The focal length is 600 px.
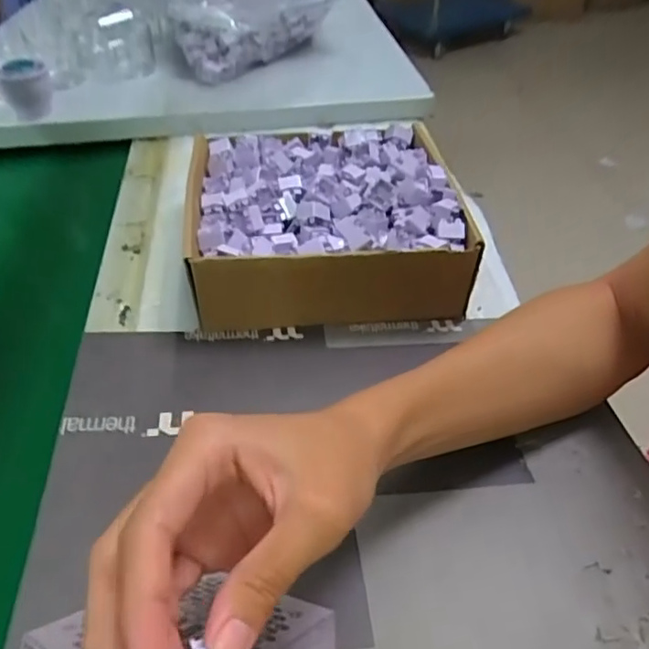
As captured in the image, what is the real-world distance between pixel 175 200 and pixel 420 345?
0.291 meters

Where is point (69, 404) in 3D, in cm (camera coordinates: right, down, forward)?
(-15.9, 5.0, 37.4)

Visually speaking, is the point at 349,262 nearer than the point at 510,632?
No

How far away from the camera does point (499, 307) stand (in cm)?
50.2

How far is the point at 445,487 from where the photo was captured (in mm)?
347

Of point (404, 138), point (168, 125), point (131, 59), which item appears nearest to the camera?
point (404, 138)

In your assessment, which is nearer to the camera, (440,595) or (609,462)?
(440,595)

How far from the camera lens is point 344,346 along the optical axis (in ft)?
1.409

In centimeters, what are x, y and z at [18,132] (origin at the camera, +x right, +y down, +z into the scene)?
(-32.5, -20.4, 63.6)

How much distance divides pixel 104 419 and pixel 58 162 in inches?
17.02

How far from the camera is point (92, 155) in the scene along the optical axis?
68.8 centimetres

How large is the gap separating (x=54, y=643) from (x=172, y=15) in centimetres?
63.2

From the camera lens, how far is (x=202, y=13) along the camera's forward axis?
2.094ft

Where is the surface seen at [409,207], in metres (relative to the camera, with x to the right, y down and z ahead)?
(0.064, -0.088, 0.453)

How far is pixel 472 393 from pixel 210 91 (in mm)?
570

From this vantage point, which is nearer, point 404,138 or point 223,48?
point 404,138

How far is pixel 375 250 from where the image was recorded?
1.338 feet

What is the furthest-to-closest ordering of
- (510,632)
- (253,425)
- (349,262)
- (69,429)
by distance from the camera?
(349,262), (69,429), (510,632), (253,425)

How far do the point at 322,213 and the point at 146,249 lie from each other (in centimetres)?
16.8

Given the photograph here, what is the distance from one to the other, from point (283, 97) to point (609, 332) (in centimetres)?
61.7

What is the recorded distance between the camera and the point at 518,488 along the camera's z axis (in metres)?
0.349

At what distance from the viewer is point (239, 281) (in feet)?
1.311

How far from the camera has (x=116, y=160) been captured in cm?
70.2
